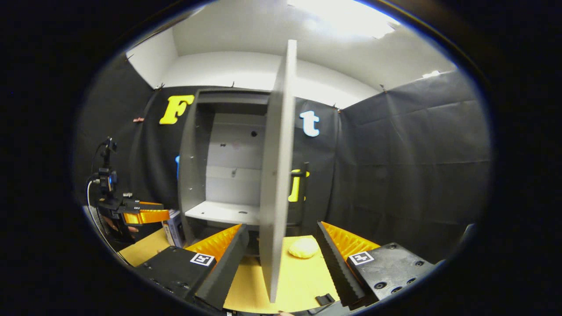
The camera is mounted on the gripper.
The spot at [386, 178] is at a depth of 72.1 cm.
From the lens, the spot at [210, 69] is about 94.0 cm away.
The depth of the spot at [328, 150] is 113.8 cm.
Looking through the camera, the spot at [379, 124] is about 81.1 cm away.
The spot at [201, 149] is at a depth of 63.7 cm.
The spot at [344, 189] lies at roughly 102.2 cm from the camera.
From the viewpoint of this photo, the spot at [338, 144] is 115.0 cm away.
